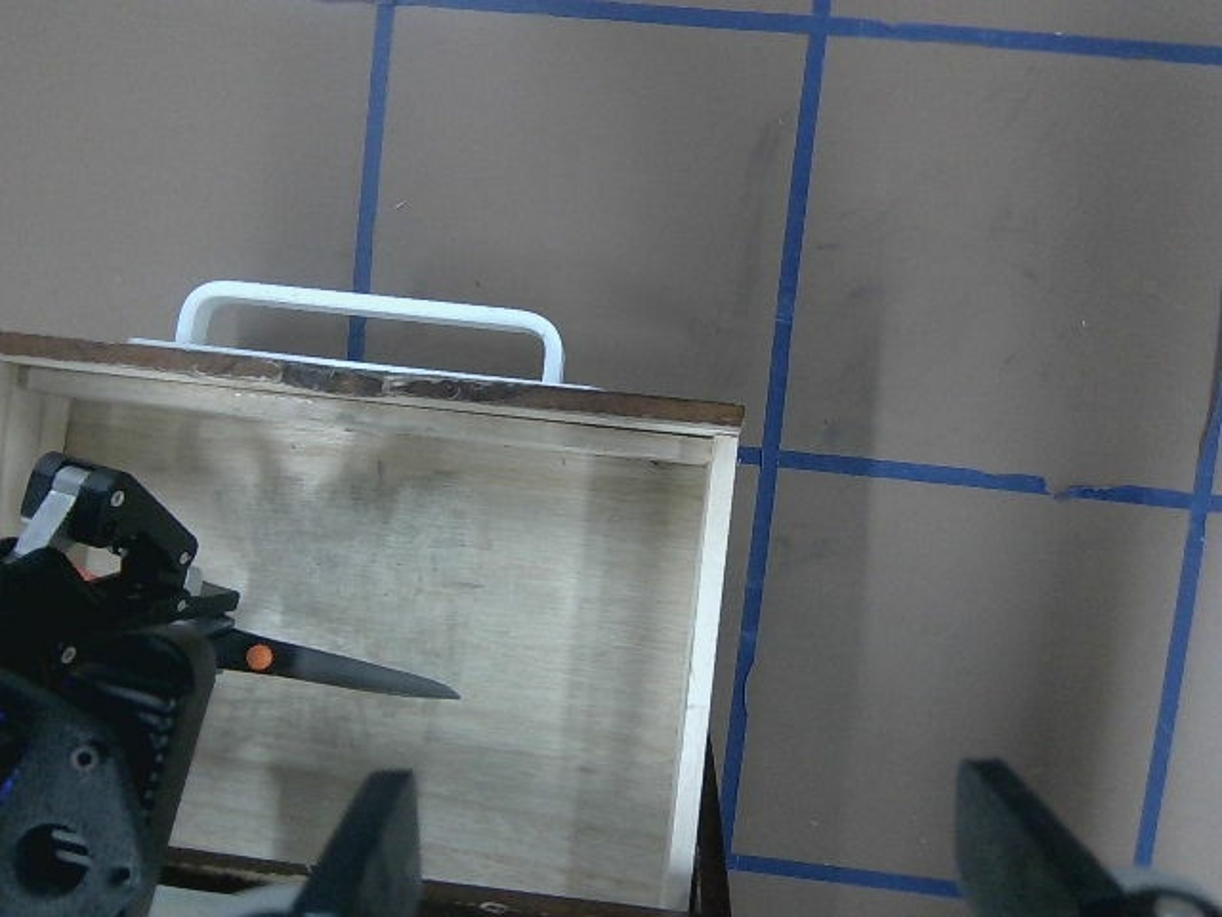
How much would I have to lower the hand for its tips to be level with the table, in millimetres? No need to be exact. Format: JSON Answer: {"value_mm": 354}
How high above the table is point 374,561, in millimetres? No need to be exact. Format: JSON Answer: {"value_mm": 113}
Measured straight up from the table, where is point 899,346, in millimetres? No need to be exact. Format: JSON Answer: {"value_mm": 0}
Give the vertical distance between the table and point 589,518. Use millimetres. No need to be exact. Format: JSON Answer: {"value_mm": 110}
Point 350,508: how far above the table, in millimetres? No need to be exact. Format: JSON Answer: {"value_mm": 110}
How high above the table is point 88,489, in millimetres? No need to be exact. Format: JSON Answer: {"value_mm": 234}
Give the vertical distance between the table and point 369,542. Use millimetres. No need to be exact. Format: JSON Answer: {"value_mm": 112}
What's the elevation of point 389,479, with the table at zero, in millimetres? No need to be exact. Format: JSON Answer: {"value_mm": 109}
